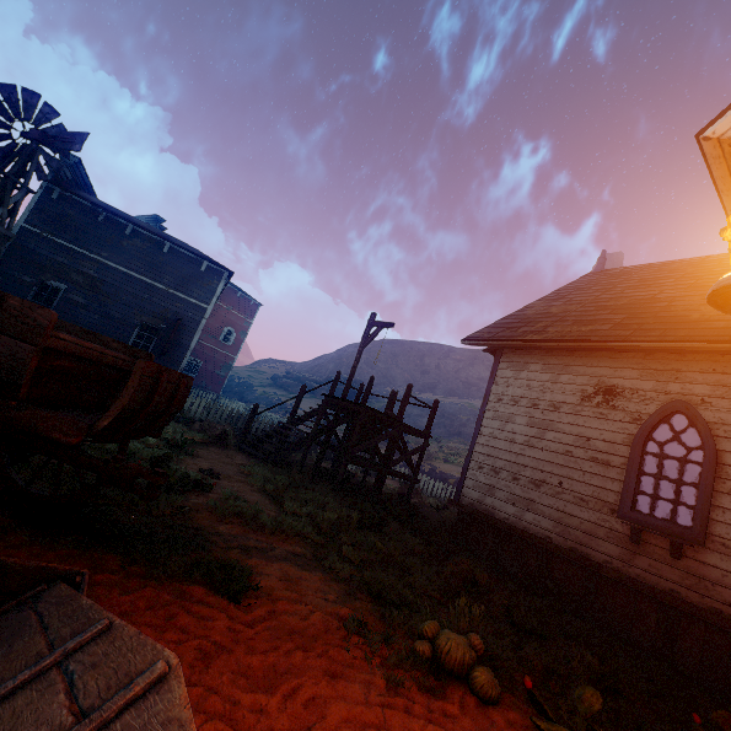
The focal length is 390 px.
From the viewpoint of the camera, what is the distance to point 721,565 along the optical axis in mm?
5584

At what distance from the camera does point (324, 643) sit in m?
3.12

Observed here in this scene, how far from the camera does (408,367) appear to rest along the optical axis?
77518 mm

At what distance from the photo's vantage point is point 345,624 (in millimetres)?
3435

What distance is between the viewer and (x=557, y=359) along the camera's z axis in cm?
876

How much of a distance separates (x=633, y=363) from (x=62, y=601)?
8752mm

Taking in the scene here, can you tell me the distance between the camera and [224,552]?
4.11 m

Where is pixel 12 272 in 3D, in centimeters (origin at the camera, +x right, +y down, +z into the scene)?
(-1444, -385, 1644)

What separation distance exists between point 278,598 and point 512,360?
25.7 ft

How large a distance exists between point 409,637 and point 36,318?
395cm

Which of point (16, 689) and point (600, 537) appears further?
point (600, 537)

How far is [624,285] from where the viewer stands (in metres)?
11.1

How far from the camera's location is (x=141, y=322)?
18.4 m

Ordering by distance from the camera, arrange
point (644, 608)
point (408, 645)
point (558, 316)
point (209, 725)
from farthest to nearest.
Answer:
point (558, 316) → point (644, 608) → point (408, 645) → point (209, 725)

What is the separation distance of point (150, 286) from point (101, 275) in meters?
1.93

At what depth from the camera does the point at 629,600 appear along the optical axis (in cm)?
633

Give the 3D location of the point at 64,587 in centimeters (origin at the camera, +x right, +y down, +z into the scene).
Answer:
(-154, 114, 209)

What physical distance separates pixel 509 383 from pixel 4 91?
17284 millimetres

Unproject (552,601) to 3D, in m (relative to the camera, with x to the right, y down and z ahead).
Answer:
(3.20, 4.03, 6.75)

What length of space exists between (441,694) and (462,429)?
48471mm

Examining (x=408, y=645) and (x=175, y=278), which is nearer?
(x=408, y=645)

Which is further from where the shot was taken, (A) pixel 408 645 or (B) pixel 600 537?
(B) pixel 600 537

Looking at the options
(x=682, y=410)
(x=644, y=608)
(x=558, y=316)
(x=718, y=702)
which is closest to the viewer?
(x=718, y=702)
